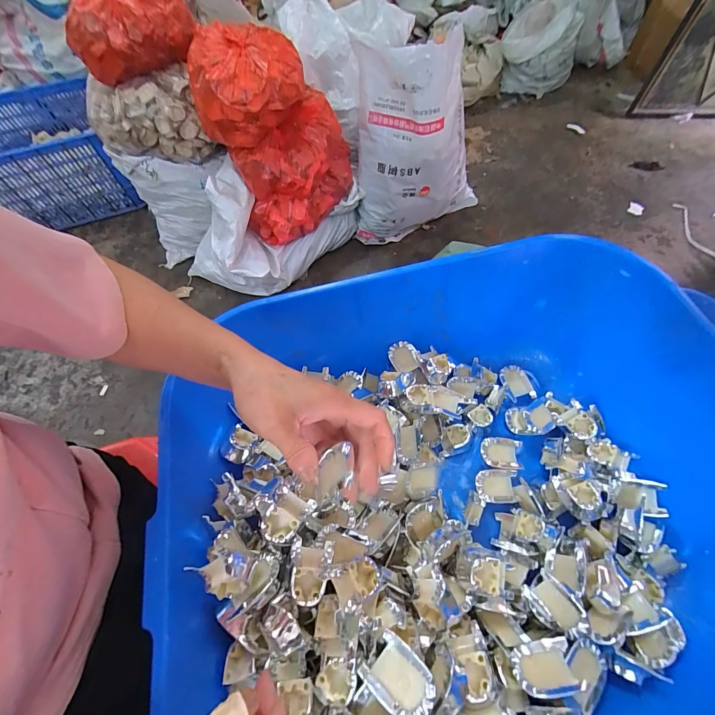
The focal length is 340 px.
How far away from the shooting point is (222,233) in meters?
1.03

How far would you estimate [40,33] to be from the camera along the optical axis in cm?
131.6

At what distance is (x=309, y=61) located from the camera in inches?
42.81

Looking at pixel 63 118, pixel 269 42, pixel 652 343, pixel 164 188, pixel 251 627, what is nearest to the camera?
pixel 251 627

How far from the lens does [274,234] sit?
1099 mm

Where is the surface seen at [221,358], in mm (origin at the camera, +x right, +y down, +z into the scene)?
(-102, 1, 254)

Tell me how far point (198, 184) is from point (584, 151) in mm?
1655

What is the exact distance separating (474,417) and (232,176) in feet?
3.17

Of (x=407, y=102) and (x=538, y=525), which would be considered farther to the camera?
(x=407, y=102)

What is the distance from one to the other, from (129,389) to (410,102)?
3.881 ft

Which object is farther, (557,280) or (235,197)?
(235,197)

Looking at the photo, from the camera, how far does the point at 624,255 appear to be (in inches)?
16.47

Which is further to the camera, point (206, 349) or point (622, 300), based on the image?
point (622, 300)

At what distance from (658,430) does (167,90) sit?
4.329 feet

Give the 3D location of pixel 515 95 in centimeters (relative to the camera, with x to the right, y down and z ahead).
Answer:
(83.4, -138.5, 179.2)

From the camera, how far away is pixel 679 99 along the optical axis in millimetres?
1586

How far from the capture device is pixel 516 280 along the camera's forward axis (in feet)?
1.54

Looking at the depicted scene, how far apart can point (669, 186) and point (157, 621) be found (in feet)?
6.71

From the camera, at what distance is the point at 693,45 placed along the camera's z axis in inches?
55.46

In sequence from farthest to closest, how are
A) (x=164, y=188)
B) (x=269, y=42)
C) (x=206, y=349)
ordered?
(x=164, y=188) → (x=269, y=42) → (x=206, y=349)

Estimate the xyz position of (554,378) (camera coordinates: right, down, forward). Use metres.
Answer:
(0.300, 0.032, 0.515)

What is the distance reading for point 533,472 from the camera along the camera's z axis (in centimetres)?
45.9

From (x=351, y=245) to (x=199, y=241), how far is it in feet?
1.81
